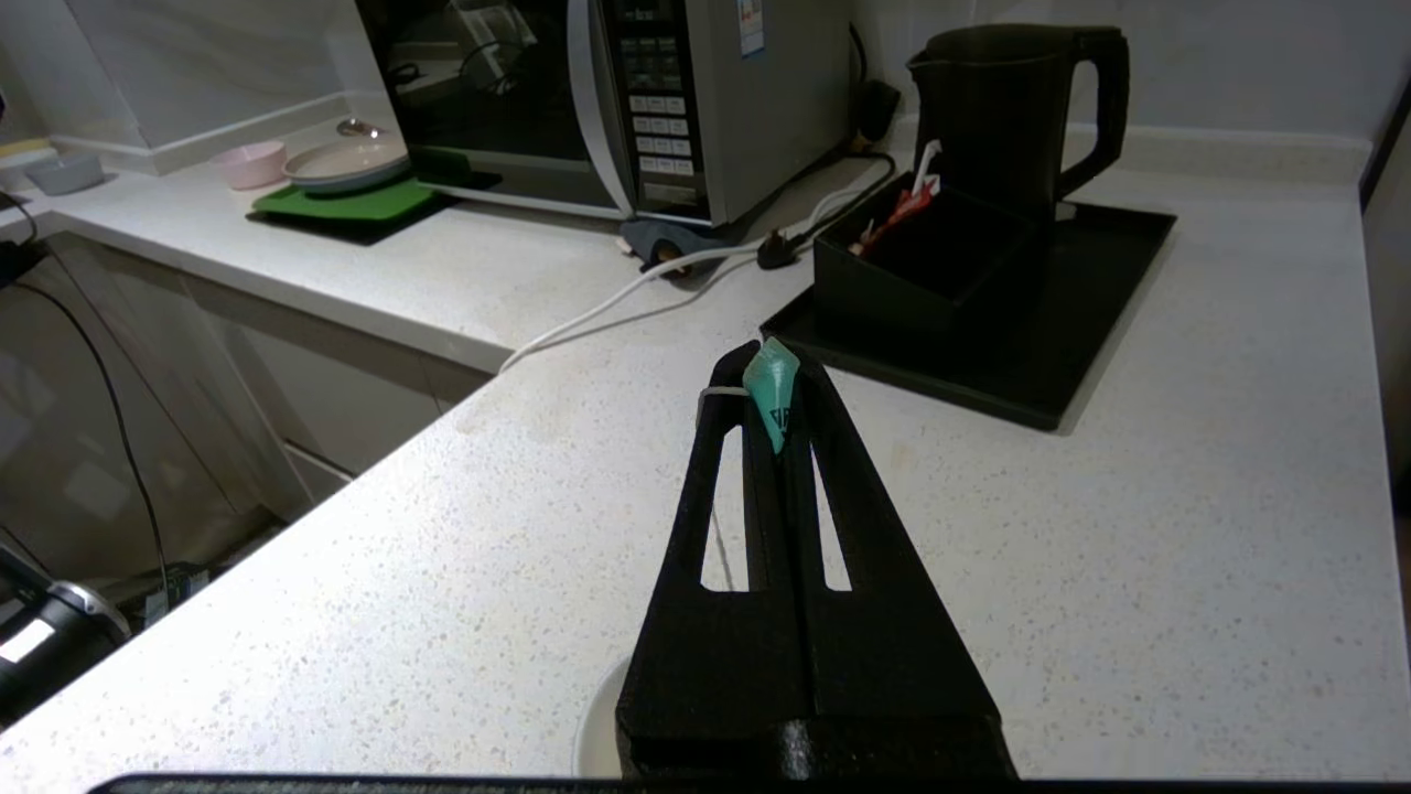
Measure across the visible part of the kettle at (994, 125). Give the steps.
Actual size ~ 18.4 cm
Opposite edges: (919, 125), (1124, 125)
Size in pixels = 1124 - 919 = 205 px
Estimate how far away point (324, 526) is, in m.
0.488
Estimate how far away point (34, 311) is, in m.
1.261
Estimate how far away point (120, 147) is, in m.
1.344
